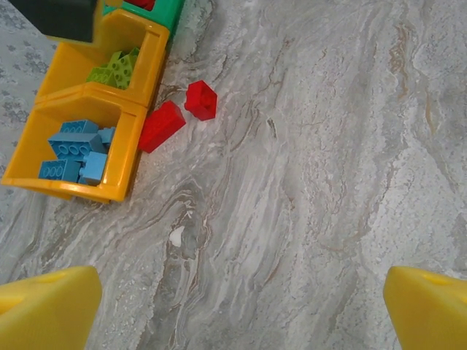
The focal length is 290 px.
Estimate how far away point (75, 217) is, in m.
0.399
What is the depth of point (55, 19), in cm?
19.7
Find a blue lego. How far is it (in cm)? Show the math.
Pixel: (74, 146)
Edges: (52, 146), (103, 146)
Size in the image = 103 − 52 = 51 px
True size ≈ 6.8 cm
Distance = focal length × true size ÷ size in the image = 290 × 6.8 ÷ 51 = 38.7 cm
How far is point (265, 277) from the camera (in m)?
0.239
